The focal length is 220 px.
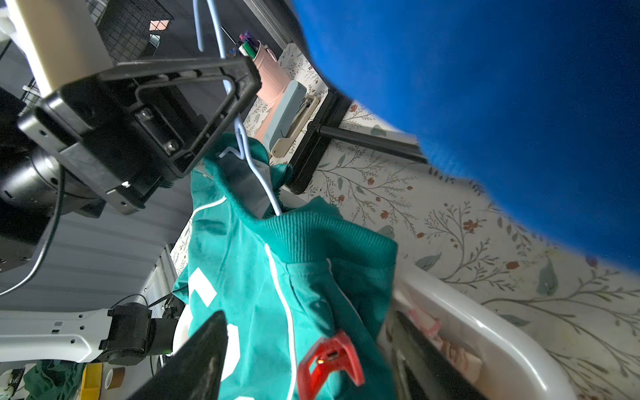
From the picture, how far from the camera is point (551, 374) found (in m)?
0.11

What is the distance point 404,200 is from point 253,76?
0.794 ft

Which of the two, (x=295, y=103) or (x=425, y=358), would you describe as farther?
(x=295, y=103)

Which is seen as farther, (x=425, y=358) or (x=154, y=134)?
(x=154, y=134)

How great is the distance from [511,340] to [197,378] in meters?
0.16

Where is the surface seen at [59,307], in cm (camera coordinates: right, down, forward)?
(-66.5, 27.5, 59.4)

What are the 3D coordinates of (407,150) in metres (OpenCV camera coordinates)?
(0.124, -0.054, 0.285)

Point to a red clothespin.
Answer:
[328, 360]

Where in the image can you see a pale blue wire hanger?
(256, 165)

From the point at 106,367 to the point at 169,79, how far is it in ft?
2.96

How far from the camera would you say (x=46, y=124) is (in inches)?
4.36

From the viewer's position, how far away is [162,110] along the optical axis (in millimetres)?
138

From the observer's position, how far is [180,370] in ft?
0.21

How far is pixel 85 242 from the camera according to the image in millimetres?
584

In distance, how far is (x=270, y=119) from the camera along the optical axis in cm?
52.7

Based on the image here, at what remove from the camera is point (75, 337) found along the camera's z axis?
1.165 feet

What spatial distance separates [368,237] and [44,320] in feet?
1.68

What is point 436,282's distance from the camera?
160 mm

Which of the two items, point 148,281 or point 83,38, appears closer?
point 83,38
